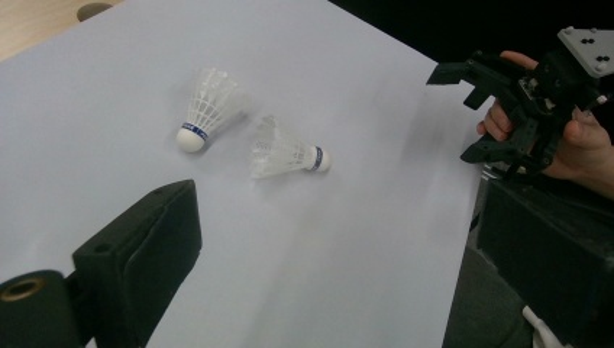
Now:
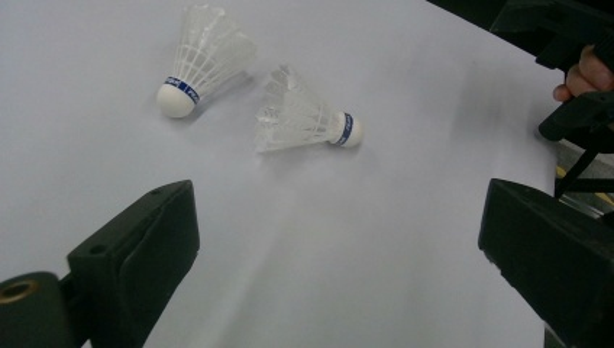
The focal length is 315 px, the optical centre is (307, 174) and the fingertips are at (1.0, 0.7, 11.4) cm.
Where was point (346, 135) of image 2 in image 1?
[317, 165]
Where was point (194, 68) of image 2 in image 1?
[204, 116]
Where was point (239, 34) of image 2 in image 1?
[238, 89]
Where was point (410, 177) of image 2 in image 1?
[366, 194]
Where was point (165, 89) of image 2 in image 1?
[182, 132]
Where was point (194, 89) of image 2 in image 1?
[204, 131]
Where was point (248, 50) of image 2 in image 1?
[244, 100]
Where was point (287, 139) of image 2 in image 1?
[274, 168]
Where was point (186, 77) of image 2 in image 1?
[198, 123]
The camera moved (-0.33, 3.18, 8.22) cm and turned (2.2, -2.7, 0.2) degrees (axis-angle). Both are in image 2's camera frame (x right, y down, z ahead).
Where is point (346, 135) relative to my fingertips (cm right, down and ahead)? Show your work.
Same point in image 1: (317, 165)
Lens distortion: small
With the camera's turn undone = (317, 165) rotated by (-2.2, 2.7, -0.2) degrees = (332, 177)
Parallax in y = 177 - 135 = 42 px
Pixels from centre = 177 - 174 = 3 px
Depth = (focal length * move down - pixels from centre * move ahead) / parallax = (315 * 3.18 - 3 * 8.22) / 42 = (1001.7 - 24.66) / 42 = 977.04 / 42 = 23.3 cm
Right of the camera = (x - centre x) * depth / focal length = (346 - 307) * 23.3 / 315 = 2.9 cm
Down from the camera = (y - centre y) * depth / focal length = (135 - 174) * 23.3 / 315 = -2.9 cm
Offset = (right, down, depth) - fingertips = (2.9, -2.9, 23.3) - (1.0, 0.7, 11.4) = (1.9, -3.6, 11.9) cm
Is that point where the fingertips would close? no
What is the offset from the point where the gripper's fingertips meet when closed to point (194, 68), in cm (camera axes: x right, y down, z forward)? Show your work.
Same point in image 1: (204, 116)
Lens distortion: small
With the camera's turn undone = (204, 116) rotated by (-2.2, 2.7, -0.2) degrees = (221, 129)
Parallax in y = 129 - 68 = 61 px
Pixels from centre = 129 - 174 = -45 px
Depth = (focal length * move down - pixels from centre * move ahead) / parallax = (315 * 3.18 - (-45) * 8.22) / 61 = (1001.7 - (-369.9)) / 61 = 1371.6 / 61 = 22.5 cm
Right of the camera = (x - centre x) * depth / focal length = (194 - 307) * 22.5 / 315 = -8.1 cm
Down from the camera = (y - centre y) * depth / focal length = (68 - 174) * 22.5 / 315 = -7.6 cm
Offset = (right, down, depth) - fingertips = (-8.1, -7.6, 22.5) - (1.0, 0.7, 11.4) = (-9.1, -8.3, 11.1) cm
Is that point where the fingertips would close? no
